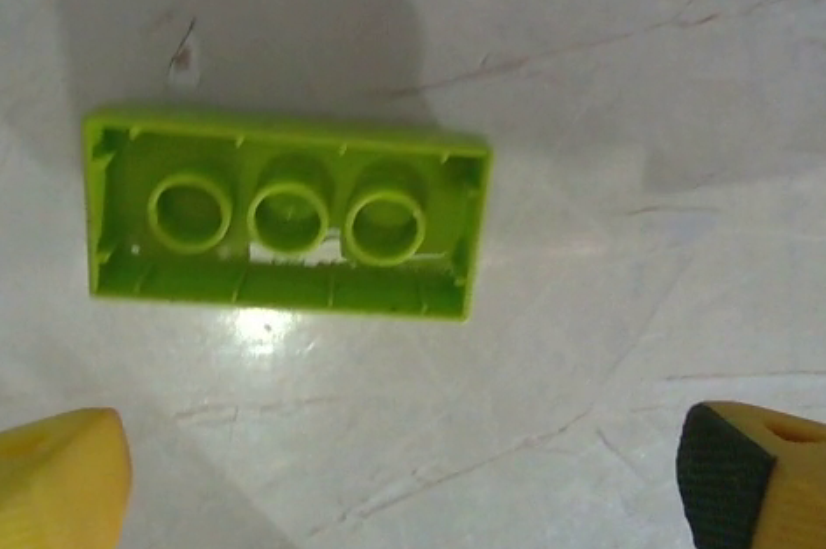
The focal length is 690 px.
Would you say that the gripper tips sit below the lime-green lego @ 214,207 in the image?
yes
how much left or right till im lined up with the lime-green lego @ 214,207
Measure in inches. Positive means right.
-1.2
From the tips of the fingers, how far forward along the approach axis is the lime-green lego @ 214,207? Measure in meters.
0.033
